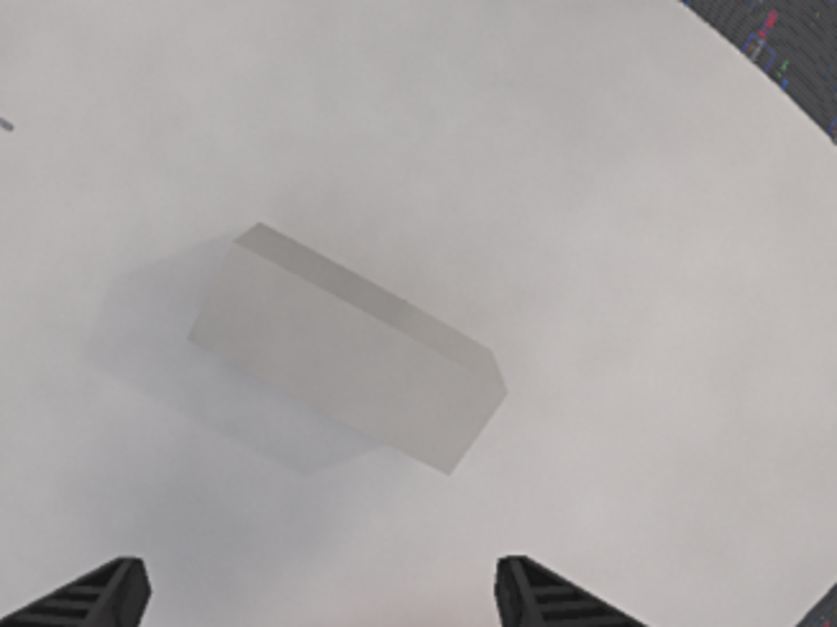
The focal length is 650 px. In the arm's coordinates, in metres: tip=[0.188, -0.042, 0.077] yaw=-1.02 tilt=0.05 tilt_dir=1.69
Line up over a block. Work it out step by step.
Block: at (349, 349)
Going straight down, the gripper lands at: (354, 358)
Gap right in the picture ≈ -0.002 m
Gap up in the picture ≈ 0.003 m
Picture right, in the arm's axes = (cos(yaw), sin(yaw)) = (cos(-1.02), sin(-1.02)) = (0.523, -0.852)
Picture up, in the arm's axes = (-sin(yaw), cos(yaw)) = (0.852, 0.523)
Move = gap right × picture right + gap up × picture up = -0.002 × (0.523, -0.852) + 0.003 × (0.852, 0.523) = (0.002, 0.003) m
Goal = tip + move = (0.188, -0.042) + (0.002, 0.003) = (0.190, -0.039) m
Distance to move = √(0.002² + 0.003²) = 0.004 m
Lined up before the move (within 0.02 m)? 0.004 < 0.02, so yes
